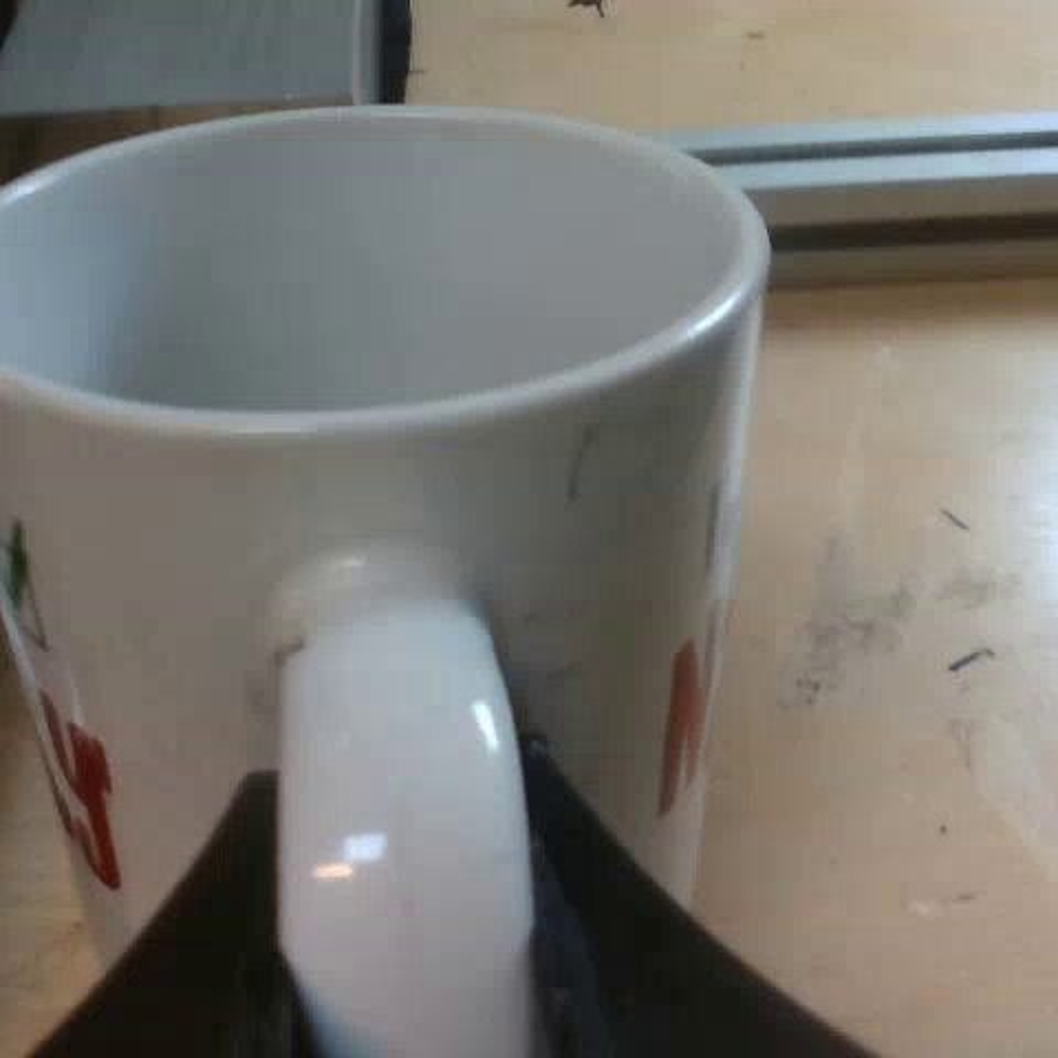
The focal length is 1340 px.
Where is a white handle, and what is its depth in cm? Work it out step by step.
Position in the image: (404, 832)
Edges: (279, 808), (524, 804)
Span in pixels = √((524 - 279)² + (808 - 804)²) = 245 px
Real span ≈ 1.6 cm
Depth = focal length × real span / span in pixels = 1340 × 1.6 / 245 = 8.8 cm
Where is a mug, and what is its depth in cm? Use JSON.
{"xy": [300, 430], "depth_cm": 10.1}
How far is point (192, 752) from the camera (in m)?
0.123
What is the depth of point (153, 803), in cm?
13.1
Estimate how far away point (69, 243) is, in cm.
15.2
